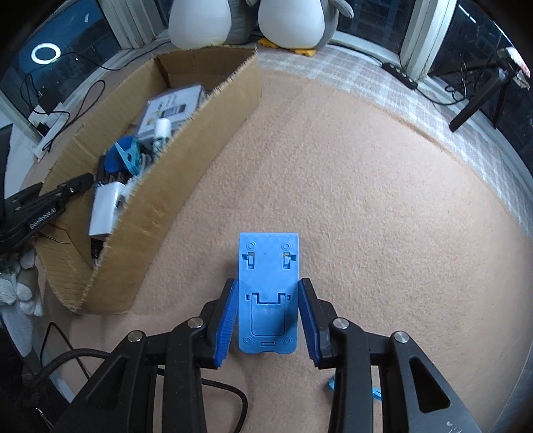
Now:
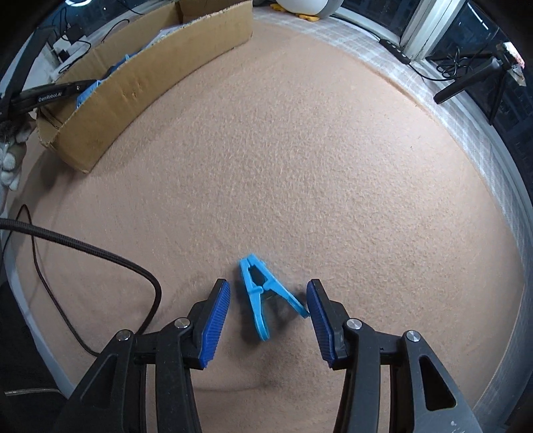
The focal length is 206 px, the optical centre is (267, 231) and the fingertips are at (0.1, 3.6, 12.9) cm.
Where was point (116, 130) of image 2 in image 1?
[145, 264]
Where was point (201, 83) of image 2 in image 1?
[227, 182]
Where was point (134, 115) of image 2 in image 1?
[159, 239]
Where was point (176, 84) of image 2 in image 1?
[196, 186]
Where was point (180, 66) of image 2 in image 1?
[196, 166]
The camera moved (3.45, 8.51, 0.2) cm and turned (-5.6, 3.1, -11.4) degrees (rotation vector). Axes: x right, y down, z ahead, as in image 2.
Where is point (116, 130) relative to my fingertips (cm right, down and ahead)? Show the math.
In image 1: (145, 264)
Lens distortion: too large to triangulate
Estimated depth ~ 13.4 cm
Right of the camera ~ -13.9 cm
Down from the camera ~ -9.3 cm
Offset = (right, down, depth) - fingertips = (-13.9, -9.3, 13.4) - (0.1, 3.6, 12.9) = (-14.0, -12.9, 0.5) cm
Between the fingers? no
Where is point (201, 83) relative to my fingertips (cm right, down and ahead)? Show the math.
In image 1: (227, 182)
Lens distortion: too large to triangulate
Estimated depth ~ 15.9 cm
Right of the camera ~ -6.7 cm
Down from the camera ~ -14.8 cm
Offset = (right, down, depth) - fingertips = (-6.7, -14.8, 15.9) - (0.1, 3.6, 12.9) = (-6.8, -18.4, 3.0) cm
Between the fingers? no
